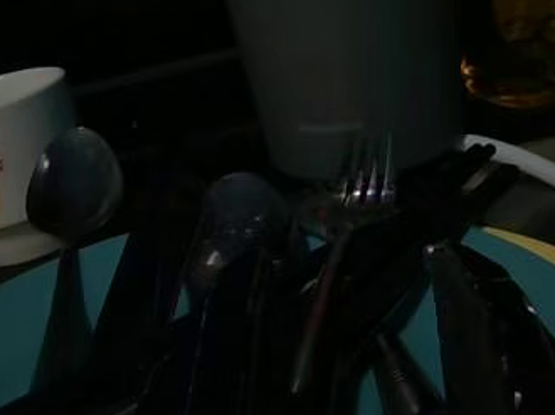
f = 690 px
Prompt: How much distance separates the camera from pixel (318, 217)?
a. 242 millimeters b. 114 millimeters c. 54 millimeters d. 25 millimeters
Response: a

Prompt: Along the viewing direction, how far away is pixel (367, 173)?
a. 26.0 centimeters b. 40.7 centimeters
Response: a

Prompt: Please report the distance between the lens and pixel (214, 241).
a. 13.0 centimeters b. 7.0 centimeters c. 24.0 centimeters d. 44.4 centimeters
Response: c

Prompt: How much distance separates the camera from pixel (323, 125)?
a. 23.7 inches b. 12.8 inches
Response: b

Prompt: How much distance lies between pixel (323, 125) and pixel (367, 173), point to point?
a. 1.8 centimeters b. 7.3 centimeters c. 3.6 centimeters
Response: b

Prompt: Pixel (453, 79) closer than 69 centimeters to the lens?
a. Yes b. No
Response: a

